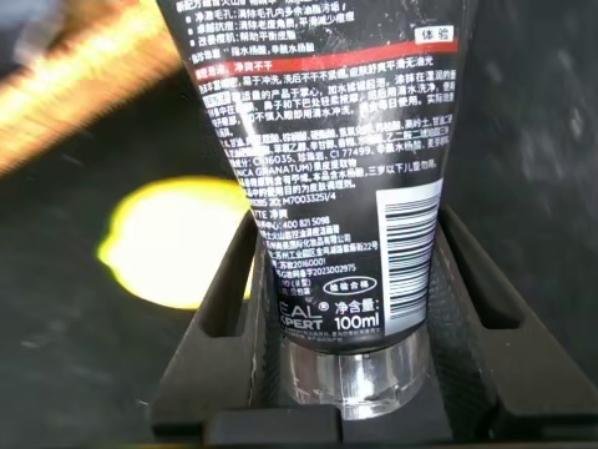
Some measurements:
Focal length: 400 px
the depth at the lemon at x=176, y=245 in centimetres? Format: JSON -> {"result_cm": 17.9}
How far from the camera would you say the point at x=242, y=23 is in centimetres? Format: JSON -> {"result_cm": 7.1}
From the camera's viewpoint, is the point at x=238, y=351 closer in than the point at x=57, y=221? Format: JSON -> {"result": true}
